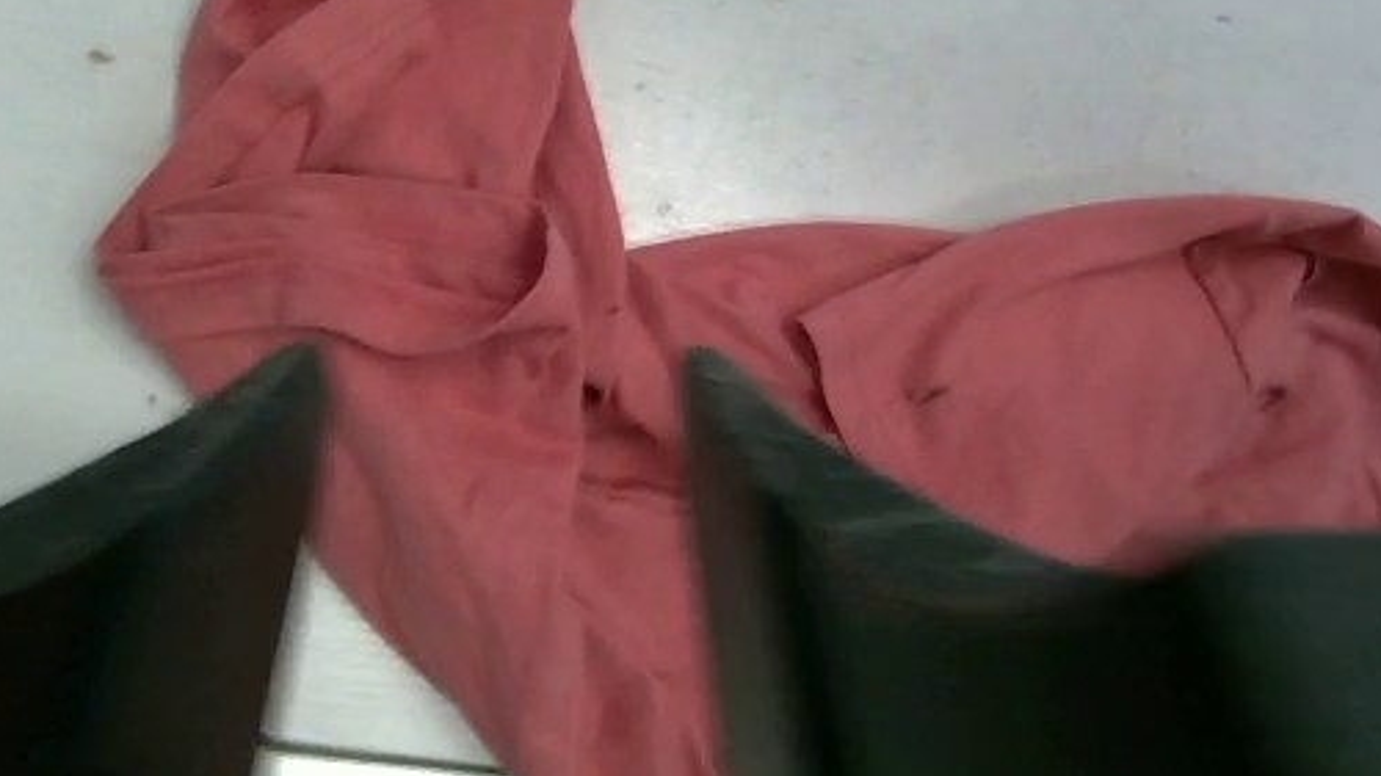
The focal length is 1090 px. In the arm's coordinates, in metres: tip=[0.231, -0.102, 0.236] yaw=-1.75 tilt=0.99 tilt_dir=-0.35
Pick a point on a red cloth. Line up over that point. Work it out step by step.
Red cloth: at (1119, 379)
Spot straight below the gripper: (361, 350)
Offset right in the image ≈ 0.281 m
Offset up in the image ≈ -0.011 m
Image right, in the arm's axes = (cos(yaw), sin(yaw)) = (cos(-1.75), sin(-1.75)) = (-0.178, -0.984)
Image up, in the arm's axes = (-sin(yaw), cos(yaw)) = (0.984, -0.178)
Move = offset right × image right + offset up × image up = 0.281 × (-0.178, -0.984) + (-0.011) × (0.984, -0.178) = (-0.061, -0.275) m
Target = tip + move = (0.231, -0.102) + (-0.061, -0.275) = (0.170, -0.377) m
Distance to move = √((-0.061)² + (-0.275)²) = 0.282 m
Lined up before moving (within 0.02 m)? 0.282 ≥ 0.02, so no
